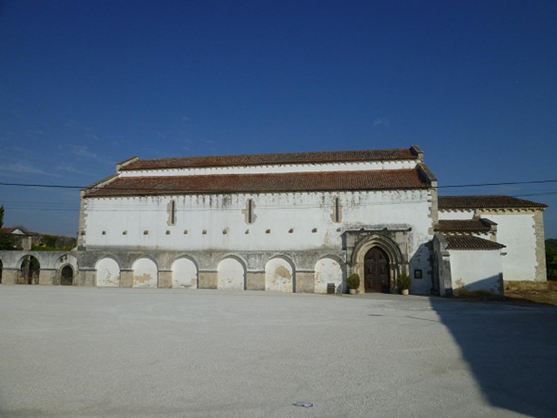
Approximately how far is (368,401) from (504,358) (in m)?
3.98

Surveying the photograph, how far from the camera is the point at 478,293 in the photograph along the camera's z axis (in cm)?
2092

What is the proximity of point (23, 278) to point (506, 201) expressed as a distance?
37.7m

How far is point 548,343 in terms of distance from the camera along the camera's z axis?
9.23 metres

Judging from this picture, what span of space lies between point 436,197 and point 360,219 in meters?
4.97

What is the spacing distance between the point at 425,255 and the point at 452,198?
8.95 m

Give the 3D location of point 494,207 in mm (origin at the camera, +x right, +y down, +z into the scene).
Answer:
(15834, -97, 28476)

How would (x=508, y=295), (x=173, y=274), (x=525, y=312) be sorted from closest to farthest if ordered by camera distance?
(x=525, y=312)
(x=508, y=295)
(x=173, y=274)

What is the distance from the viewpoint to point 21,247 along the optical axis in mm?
42546

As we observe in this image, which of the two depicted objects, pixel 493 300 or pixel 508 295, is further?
pixel 508 295

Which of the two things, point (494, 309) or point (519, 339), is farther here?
point (494, 309)

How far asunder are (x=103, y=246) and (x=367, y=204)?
19.4 m

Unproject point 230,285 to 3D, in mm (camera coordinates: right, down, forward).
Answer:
(-3327, 5260, 26799)

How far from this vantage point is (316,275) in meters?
25.6

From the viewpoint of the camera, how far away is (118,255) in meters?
28.2

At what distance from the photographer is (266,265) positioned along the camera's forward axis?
86.4 ft

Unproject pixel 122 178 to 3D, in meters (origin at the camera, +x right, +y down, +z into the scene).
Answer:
(-12.98, -2.51, 32.29)

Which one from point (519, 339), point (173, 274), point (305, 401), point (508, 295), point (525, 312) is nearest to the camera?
point (305, 401)

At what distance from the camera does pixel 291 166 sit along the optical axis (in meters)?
30.4

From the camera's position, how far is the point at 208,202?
28.0m

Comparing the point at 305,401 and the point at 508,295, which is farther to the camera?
the point at 508,295

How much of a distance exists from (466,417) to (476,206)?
26.8 metres

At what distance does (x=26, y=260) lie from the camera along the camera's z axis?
31.0 metres
